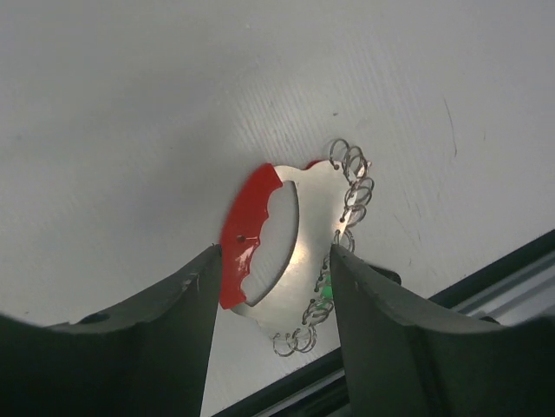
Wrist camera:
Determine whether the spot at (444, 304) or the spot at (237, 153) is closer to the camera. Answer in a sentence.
Comparing how far the spot at (444, 304) and the spot at (237, 153) are from the camera, the nearer is the spot at (237, 153).
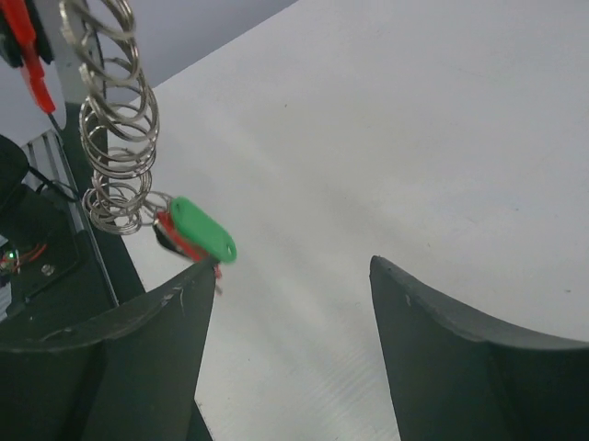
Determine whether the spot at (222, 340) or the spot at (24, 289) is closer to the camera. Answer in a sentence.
Comparing how far the spot at (222, 340) and the spot at (24, 289) are from the camera, the nearer is the spot at (222, 340).
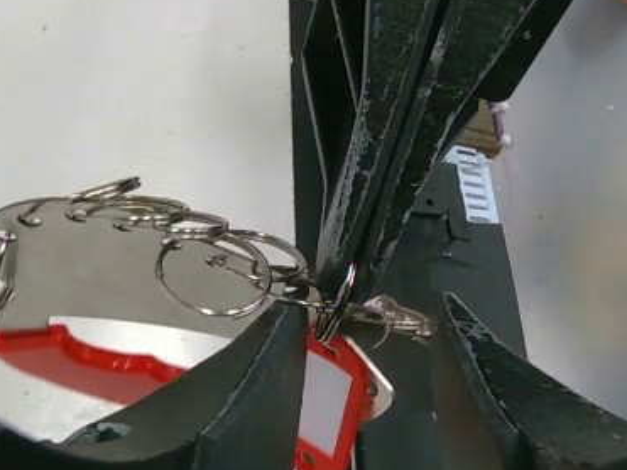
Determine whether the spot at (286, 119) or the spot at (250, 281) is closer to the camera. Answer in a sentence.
Comparing how far the spot at (286, 119) and the spot at (250, 281) are from the camera, the nearer is the spot at (250, 281).
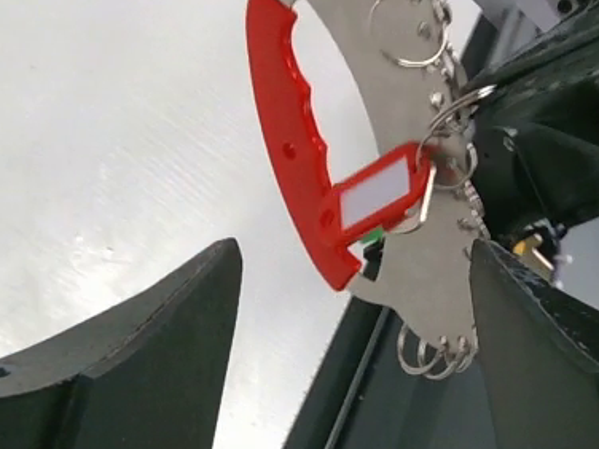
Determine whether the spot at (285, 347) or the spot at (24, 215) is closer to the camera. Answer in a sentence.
Comparing how far the spot at (285, 347) and the spot at (24, 215) are from the camera, the nearer is the spot at (24, 215).
